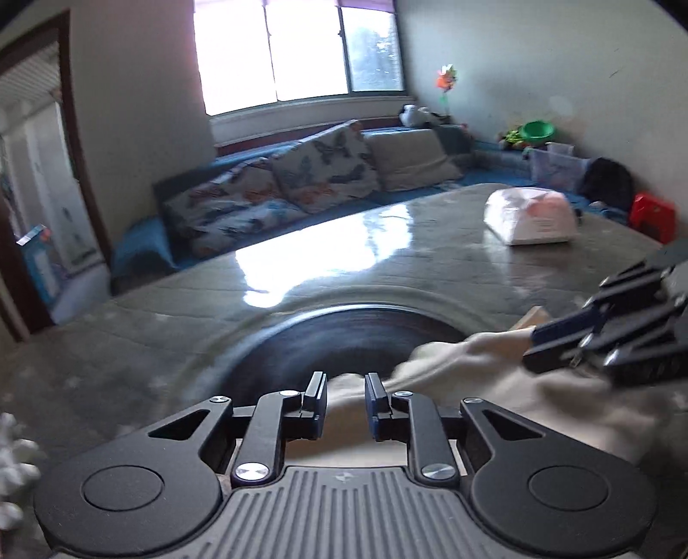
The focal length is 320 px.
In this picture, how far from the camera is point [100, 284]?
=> The depth is 215.6 centimeters.
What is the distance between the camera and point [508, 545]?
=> The depth is 3.8 centimeters.
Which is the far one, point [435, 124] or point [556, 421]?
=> Point [435, 124] is the more distant one.
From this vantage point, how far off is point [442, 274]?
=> The depth is 34.3 centimeters.
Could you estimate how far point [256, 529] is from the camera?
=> That's 4.4 centimeters.
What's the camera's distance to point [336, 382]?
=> Roughly 22.7 centimeters from the viewpoint.
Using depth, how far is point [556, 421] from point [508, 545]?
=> About 16.7 centimeters apart.
